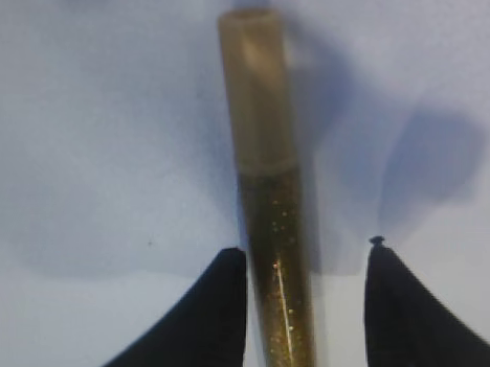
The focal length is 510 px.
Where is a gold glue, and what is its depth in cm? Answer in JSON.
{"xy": [268, 231], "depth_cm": 11.3}
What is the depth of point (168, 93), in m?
0.110
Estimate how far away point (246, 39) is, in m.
0.093
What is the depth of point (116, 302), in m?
0.136
